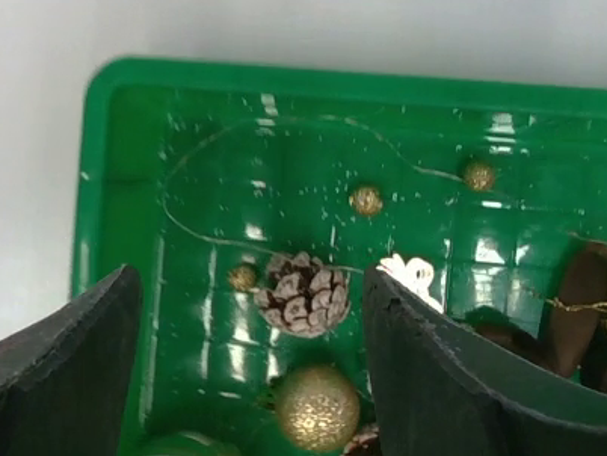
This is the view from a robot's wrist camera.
Point to a gold glitter ball.
(x=319, y=408)
Need depth of the spot at pixel (x=560, y=219) from the camera. Measure in m. Digits only.
0.276
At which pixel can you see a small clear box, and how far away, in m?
Small clear box not visible.
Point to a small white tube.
No small white tube in this image.
Which lies at the greater depth: the spot at pixel (x=367, y=414) or the spot at pixel (x=479, y=412)?
spot at pixel (x=367, y=414)
